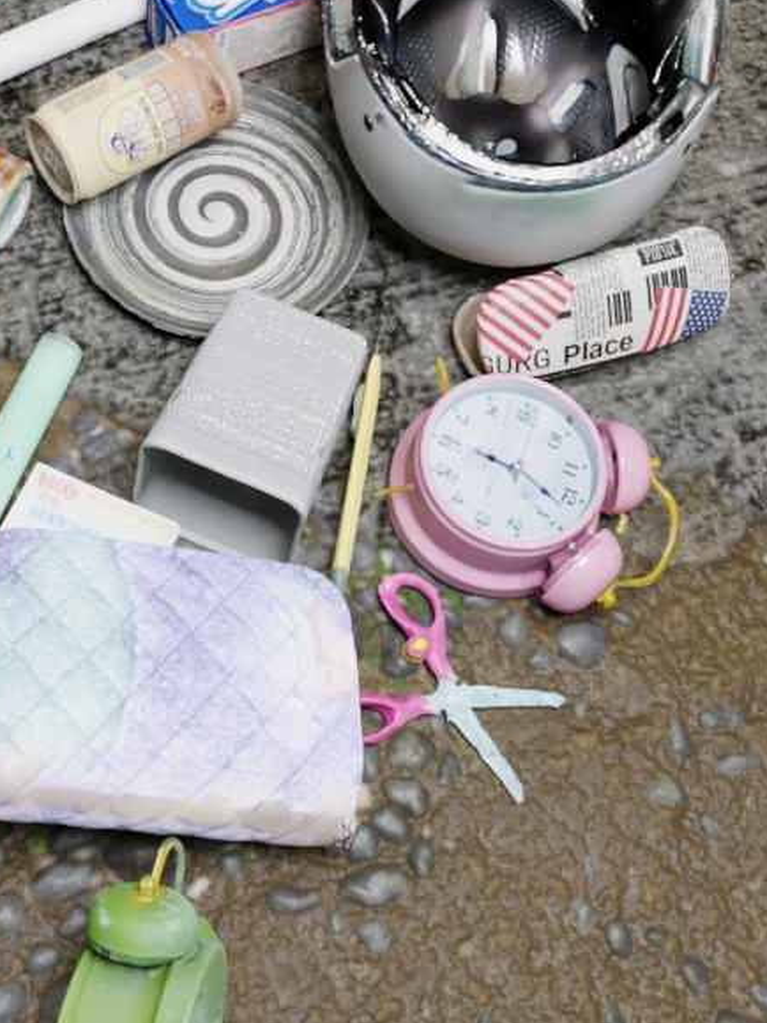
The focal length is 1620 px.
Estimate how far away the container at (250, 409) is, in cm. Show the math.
Opposite edges: (299, 310), (196, 545)
Real size: about 13.6 cm
Size in pixels = sqrt((299 - 196)^2 + (545 - 310)^2) = 257 px
Depth = focal length * real size / size in pixels = 1620 * 13.6 / 257 = 85.7 cm
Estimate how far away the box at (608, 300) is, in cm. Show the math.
Opposite edges: (453, 347), (731, 270)
Real size: about 16.2 cm
Size in pixels = sqrt((731 - 453)^2 + (347 - 270)^2) = 288 px
Depth = focal length * real size / size in pixels = 1620 * 16.2 / 288 = 91.1 cm
